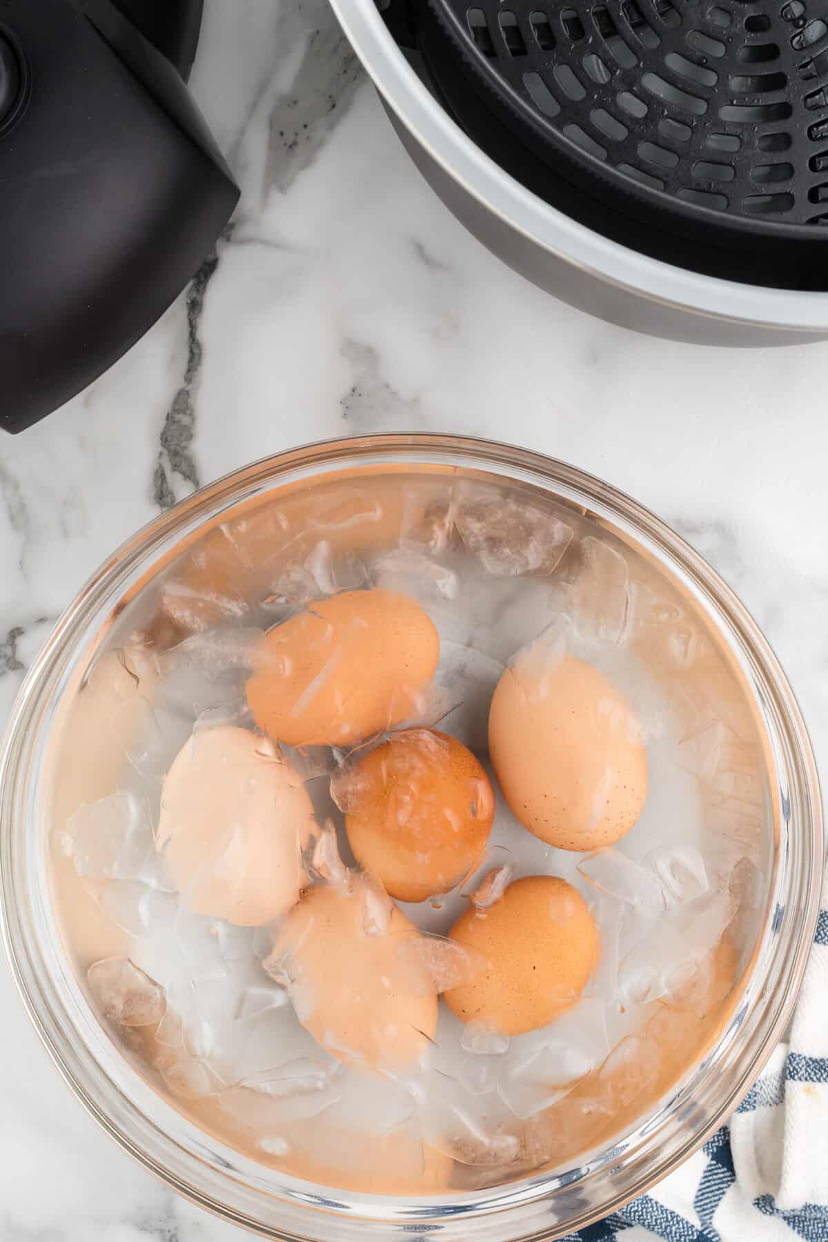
Question: Guess how far the ice cube located at x=510, y=534 is from the lens. I need it in centimetres. Just the number.
Answer: 40.5

Question: Is point x=498, y=81 or is the brown egg located at x=566, y=751 the farther one from the camera?
Answer: brown egg located at x=566, y=751

Question: Is point x=199, y=887 in excess of 17 cm from the lens? (yes/no)
Answer: yes

Question: What's the camera's distance to point x=648, y=758 in centimetres? Just the number.
Answer: 38.9

Question: Work out how far point x=411, y=475 is from the camera's viewpoint. I need it in centimetres. Just the number.
Answer: 40.7

